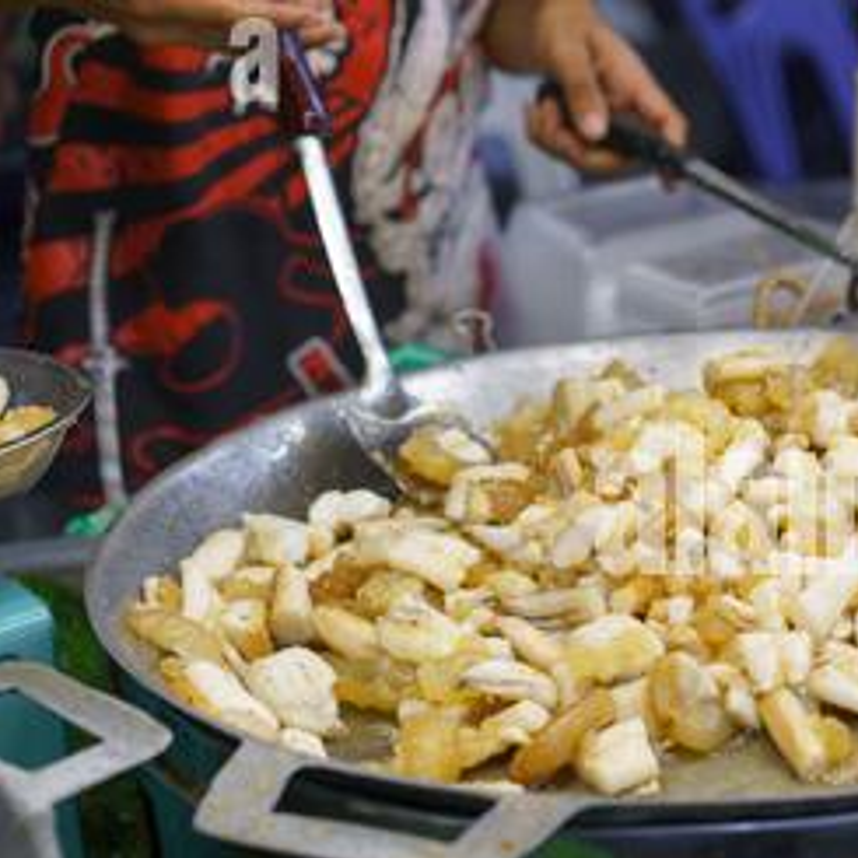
Can you tell me whether the pan handle at pixel (362, 842) or the large metal frying pan at pixel (488, 386) is closer to the camera? The pan handle
